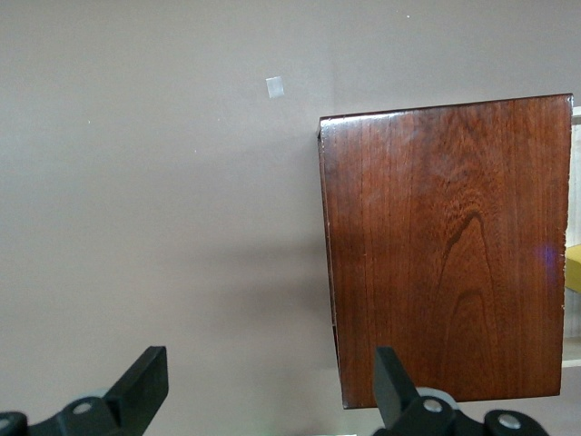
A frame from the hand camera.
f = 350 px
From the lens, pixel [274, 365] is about 0.642 metres away.
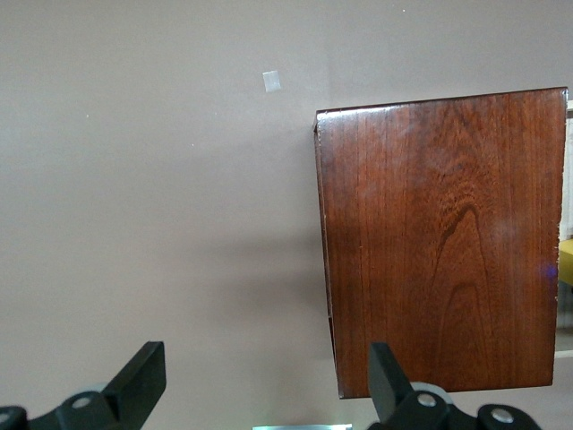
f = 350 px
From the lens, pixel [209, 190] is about 0.591 metres away.
